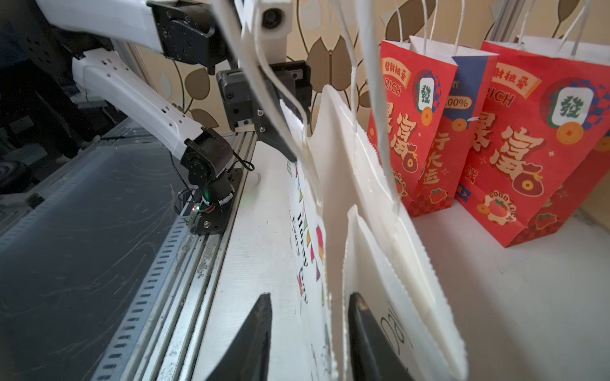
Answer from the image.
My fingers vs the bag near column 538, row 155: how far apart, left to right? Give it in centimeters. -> right: 32.4
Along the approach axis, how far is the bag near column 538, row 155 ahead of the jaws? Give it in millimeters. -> 231
